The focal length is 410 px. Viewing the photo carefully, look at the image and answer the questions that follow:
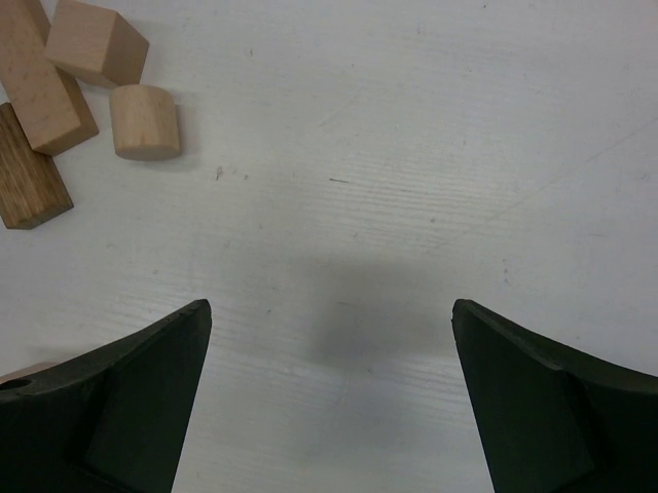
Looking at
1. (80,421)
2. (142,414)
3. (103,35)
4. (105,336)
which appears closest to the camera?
(80,421)

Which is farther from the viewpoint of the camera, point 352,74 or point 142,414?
point 352,74

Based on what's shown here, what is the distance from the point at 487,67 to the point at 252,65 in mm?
119

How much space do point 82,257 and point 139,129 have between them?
0.080 meters

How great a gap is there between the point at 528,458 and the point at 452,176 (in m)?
0.139

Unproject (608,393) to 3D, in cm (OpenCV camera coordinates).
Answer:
(4.4, 2.3, 6.5)

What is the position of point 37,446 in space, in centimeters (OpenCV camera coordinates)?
(-4.7, 3.0, 6.3)

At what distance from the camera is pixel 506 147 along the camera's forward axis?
199 millimetres

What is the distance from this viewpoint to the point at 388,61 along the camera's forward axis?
0.202 meters

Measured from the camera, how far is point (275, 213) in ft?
0.678

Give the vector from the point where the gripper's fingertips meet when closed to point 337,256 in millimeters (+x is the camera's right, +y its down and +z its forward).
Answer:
(2, -16, 55)

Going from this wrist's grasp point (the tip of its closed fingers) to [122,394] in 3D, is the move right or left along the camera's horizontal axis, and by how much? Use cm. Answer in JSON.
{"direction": "left", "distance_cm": 4.6}

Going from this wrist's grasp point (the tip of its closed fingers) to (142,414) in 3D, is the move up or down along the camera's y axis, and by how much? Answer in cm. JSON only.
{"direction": "down", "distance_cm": 2.1}

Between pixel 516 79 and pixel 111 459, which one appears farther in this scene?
pixel 516 79

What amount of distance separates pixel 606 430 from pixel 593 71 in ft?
0.633

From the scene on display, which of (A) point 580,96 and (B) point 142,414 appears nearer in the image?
(B) point 142,414

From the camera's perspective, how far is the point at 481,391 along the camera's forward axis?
12.1cm

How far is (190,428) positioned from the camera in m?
0.210

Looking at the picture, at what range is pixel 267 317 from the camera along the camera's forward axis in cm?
20.7

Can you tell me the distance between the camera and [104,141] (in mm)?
213

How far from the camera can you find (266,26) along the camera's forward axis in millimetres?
206

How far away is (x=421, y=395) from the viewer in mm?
202

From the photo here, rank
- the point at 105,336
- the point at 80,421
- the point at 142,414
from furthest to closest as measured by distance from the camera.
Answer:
the point at 105,336, the point at 142,414, the point at 80,421

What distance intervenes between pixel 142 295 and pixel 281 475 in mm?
118

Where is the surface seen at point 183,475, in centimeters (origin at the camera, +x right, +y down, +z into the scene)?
(-8.1, 11.7, 21.0)

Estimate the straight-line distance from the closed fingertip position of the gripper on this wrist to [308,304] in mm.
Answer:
58

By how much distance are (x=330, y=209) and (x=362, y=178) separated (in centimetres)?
2.2
